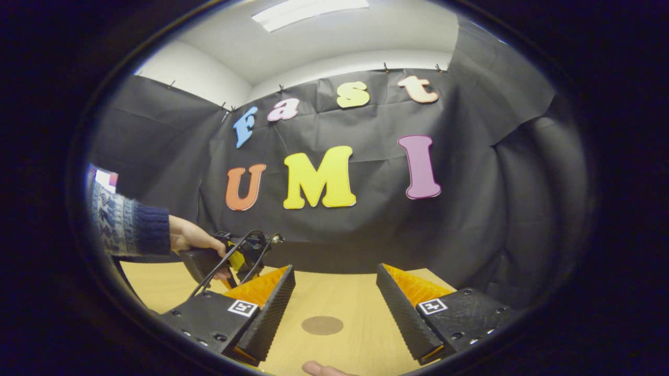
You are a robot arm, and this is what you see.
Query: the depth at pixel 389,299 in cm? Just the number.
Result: 9.9
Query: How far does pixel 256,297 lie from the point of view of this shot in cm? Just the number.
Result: 7.8
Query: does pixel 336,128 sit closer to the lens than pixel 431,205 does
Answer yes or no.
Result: no
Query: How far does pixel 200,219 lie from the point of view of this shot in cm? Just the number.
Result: 97.8
